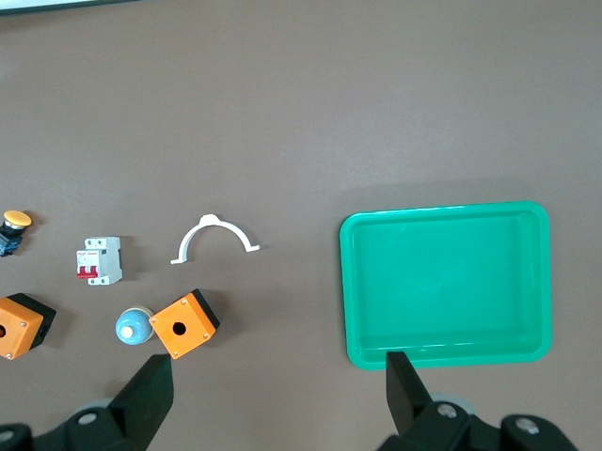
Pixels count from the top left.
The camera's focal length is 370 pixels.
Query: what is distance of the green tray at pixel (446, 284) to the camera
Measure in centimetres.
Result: 61.1
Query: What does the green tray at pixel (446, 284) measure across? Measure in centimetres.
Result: 32.6
